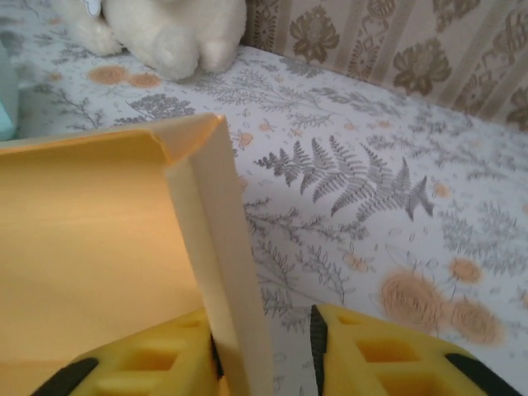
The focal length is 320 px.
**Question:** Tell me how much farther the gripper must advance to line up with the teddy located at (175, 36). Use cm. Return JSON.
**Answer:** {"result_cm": 27.1}

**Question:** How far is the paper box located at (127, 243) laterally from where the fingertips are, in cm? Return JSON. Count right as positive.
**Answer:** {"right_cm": -5.2}

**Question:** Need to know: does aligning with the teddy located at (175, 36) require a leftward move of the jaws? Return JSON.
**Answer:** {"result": true}

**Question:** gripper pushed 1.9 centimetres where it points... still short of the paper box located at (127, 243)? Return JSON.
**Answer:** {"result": true}

